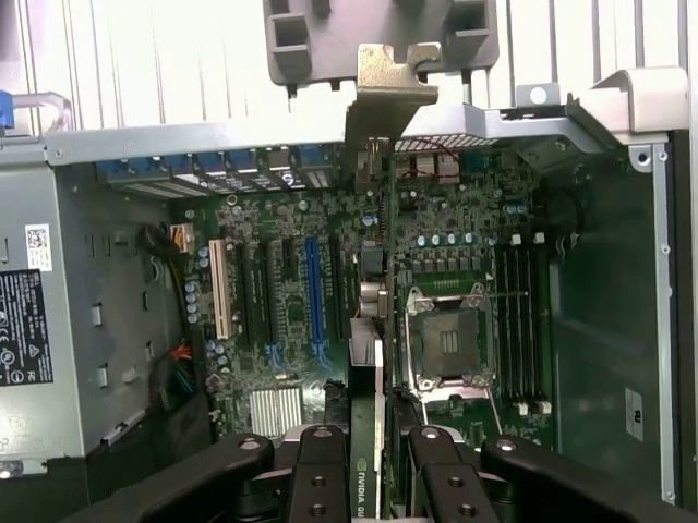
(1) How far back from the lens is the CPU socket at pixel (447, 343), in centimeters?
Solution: 37.9cm
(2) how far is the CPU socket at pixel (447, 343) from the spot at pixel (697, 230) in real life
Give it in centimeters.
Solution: 20.3cm
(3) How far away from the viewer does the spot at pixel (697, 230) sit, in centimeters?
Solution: 22.4cm
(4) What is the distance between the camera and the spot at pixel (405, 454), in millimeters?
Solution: 111mm
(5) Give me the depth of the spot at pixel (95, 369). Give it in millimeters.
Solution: 256mm
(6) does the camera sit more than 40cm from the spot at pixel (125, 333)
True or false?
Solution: False
